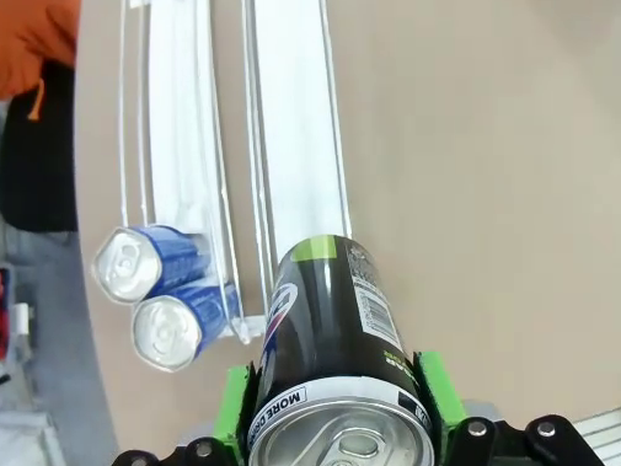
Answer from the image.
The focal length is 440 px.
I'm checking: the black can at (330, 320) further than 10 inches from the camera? No.
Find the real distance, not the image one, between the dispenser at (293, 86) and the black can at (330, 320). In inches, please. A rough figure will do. About 13 inches.
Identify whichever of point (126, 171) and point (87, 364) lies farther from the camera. Point (87, 364).
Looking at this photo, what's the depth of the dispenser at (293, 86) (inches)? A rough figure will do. About 16 inches.
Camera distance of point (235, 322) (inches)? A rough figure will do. About 16 inches.
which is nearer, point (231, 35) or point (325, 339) Point (325, 339).
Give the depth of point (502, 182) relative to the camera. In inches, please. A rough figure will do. About 16 inches.
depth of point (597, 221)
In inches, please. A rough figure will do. About 16 inches.
